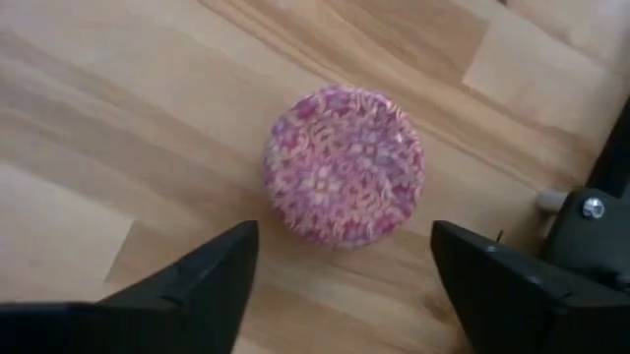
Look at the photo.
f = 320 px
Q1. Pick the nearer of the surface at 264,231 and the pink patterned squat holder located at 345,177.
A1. the pink patterned squat holder located at 345,177

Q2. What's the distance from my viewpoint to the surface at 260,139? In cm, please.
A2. 15.7 centimetres

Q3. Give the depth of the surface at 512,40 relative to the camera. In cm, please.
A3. 16.4 centimetres

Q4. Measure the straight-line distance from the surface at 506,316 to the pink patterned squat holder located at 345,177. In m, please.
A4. 0.064 metres

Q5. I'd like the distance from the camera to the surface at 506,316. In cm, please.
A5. 7.1 centimetres

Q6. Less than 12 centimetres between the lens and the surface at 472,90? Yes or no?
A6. no

